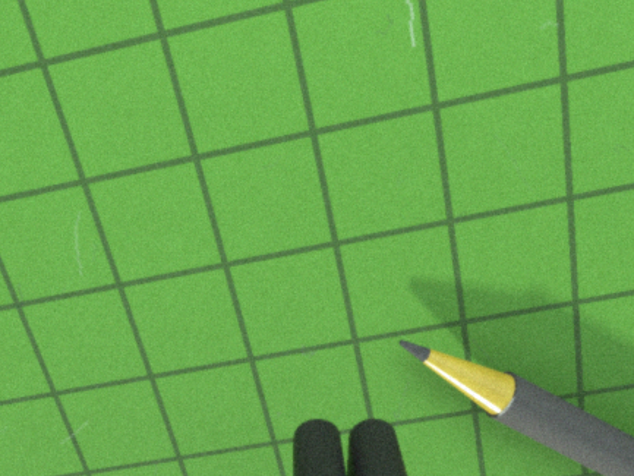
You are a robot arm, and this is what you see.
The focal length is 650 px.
What's the camera depth reading for the point at (167, 362), in inches? 5.3 inches.
How much distance lies between the pen at (593, 443) and the point at (479, 62), point to point, in inches? 3.1 inches.
Tell me how far it is between the point at (631, 318) and the point at (62, 161). Measure in inches. 4.5 inches.
Q: distance between the point at (218, 41) and the point at (464, 425), in inches? 3.7 inches.
farther from camera: the point at (479, 62) than the point at (451, 387)? No.
